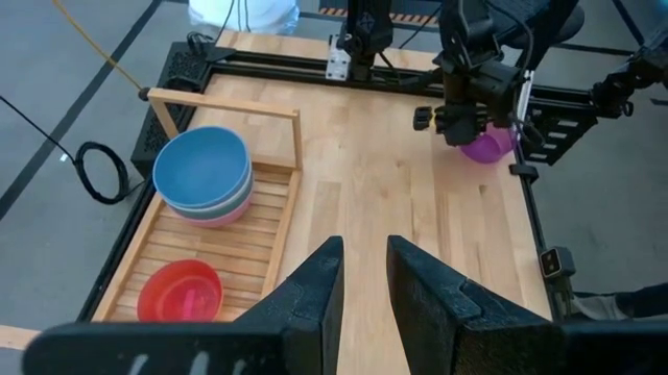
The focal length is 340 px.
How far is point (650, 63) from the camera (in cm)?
70.5
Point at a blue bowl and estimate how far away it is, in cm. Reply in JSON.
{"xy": [203, 161], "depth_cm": 57.7}
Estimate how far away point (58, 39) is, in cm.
217.2
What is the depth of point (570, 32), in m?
1.447
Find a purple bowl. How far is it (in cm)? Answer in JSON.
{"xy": [495, 142], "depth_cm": 75.4}
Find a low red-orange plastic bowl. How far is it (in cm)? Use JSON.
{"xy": [182, 292], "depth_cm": 52.9}
